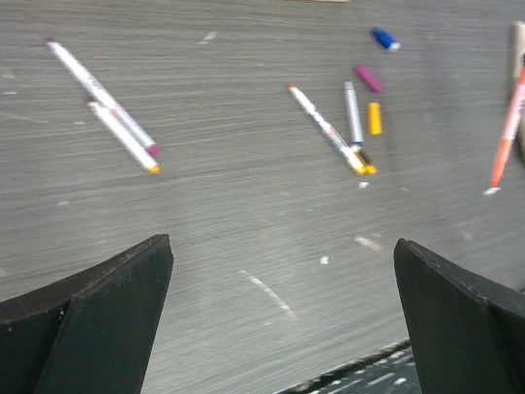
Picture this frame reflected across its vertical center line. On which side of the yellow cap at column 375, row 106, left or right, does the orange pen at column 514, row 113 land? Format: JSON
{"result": "left"}
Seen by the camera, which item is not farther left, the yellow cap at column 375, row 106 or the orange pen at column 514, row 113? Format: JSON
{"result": "the orange pen"}
